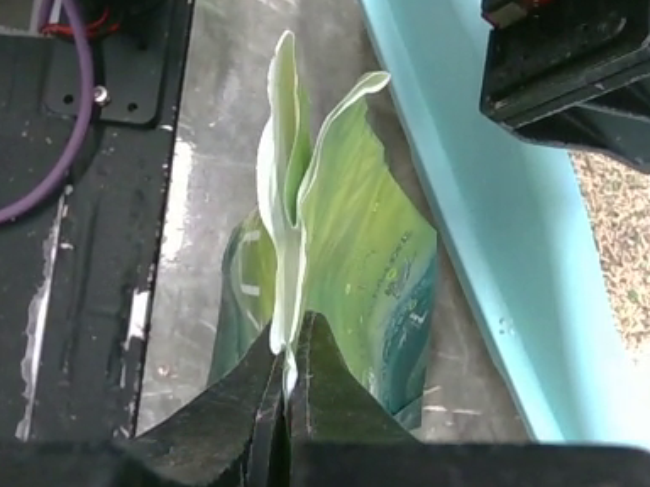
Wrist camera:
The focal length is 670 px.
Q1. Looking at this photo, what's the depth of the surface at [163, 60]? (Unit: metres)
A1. 0.42

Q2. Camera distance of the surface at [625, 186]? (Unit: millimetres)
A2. 437

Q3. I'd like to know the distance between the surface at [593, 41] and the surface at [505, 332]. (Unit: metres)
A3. 0.20

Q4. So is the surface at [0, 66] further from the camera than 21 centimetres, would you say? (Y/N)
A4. Y.

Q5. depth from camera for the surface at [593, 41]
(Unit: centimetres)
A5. 16

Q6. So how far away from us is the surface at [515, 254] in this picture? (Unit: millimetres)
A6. 308

